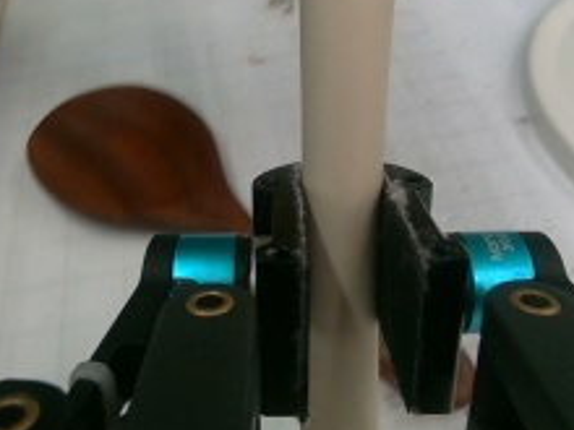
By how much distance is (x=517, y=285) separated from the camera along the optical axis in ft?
0.231

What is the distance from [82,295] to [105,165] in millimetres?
61

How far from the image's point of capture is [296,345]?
0.077 meters

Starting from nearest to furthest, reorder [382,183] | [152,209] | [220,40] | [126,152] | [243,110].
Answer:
[382,183], [152,209], [126,152], [243,110], [220,40]

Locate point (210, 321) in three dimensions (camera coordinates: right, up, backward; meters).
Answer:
(-0.009, -0.012, -0.064)

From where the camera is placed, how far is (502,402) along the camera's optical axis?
69 millimetres

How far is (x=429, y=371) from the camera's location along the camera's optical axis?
0.249 ft

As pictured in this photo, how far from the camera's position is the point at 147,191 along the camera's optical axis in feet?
0.771

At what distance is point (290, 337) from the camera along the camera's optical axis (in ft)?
0.250

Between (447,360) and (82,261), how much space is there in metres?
0.184

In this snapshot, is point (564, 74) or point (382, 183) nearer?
point (382, 183)

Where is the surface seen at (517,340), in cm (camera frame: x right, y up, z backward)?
(2.5, -1.4, -6.3)

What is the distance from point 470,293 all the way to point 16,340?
185 millimetres

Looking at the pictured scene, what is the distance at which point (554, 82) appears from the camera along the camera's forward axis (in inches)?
10.23

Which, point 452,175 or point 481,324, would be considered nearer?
point 481,324

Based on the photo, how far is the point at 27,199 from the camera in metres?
0.251

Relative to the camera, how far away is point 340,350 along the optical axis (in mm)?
96

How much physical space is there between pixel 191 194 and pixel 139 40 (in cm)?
13.8

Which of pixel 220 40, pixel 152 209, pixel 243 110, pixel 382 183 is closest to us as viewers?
pixel 382 183

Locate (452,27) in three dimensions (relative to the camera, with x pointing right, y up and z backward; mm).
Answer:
(91, 104, -310)

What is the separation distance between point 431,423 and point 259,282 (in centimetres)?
13.1
